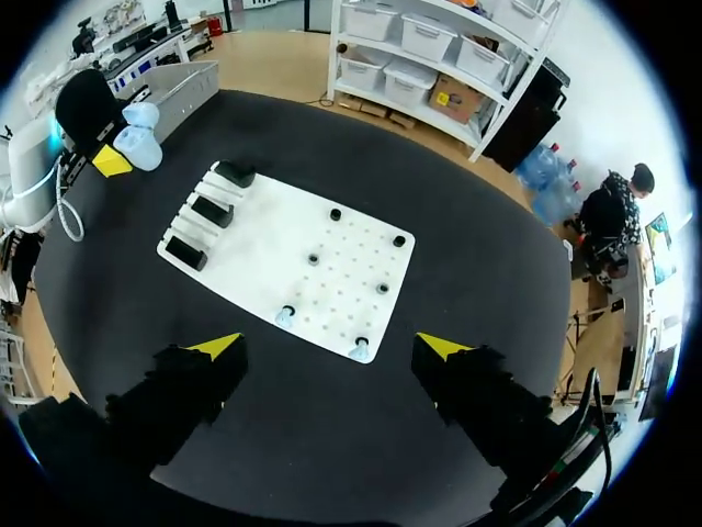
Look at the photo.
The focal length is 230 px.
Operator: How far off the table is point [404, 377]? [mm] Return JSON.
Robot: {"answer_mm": 0}
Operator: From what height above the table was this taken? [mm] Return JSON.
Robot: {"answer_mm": 248}
